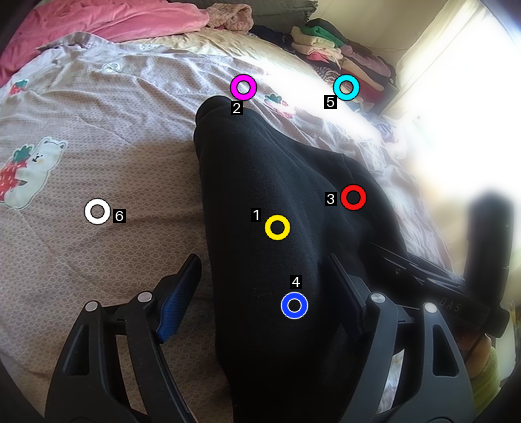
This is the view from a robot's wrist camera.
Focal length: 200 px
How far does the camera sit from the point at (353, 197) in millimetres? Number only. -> 169
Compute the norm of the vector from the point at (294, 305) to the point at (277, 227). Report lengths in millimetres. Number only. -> 37
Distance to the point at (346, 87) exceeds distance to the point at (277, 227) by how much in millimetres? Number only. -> 1245
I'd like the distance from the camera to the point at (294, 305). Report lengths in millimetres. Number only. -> 77
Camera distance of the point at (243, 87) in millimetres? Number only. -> 323
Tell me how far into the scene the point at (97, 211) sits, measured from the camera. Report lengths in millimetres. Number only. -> 112
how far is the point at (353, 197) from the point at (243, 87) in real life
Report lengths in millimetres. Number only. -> 287
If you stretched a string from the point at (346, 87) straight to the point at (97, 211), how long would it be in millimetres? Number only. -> 1783
